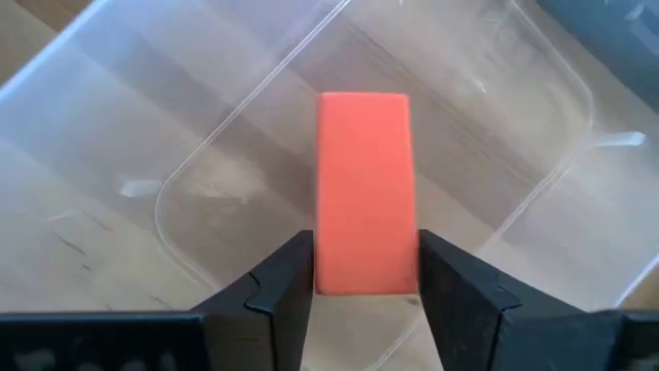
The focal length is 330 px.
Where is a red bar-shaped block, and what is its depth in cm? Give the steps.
Position in the image: (362, 191)
Edges: (366, 92), (366, 294)
Span in the image = 294 − 92 = 202 px
Actual span ≈ 6.3 cm
Depth = focal length × actual span / span in the image = 330 × 6.3 / 202 = 10.3 cm
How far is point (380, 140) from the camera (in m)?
0.11
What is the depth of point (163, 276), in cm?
13.6
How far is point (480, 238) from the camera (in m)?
0.15
